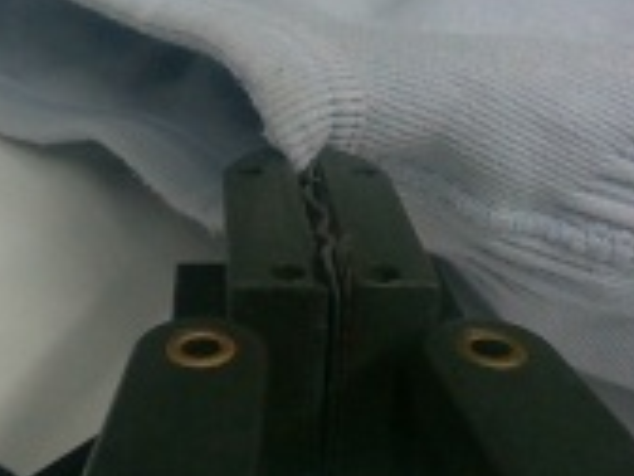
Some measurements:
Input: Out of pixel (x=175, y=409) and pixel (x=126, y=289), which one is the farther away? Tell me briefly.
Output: Of pixel (x=175, y=409) and pixel (x=126, y=289), the camera is farther from pixel (x=126, y=289).
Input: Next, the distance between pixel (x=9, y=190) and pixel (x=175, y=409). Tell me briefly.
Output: Measured in 3D, the distance from pixel (x=9, y=190) to pixel (x=175, y=409) is 0.117 m.
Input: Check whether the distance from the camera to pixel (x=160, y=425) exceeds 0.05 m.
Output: Yes.
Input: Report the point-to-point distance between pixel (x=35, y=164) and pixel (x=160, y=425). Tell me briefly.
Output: The Euclidean distance from pixel (x=35, y=164) to pixel (x=160, y=425) measures 0.123 m.
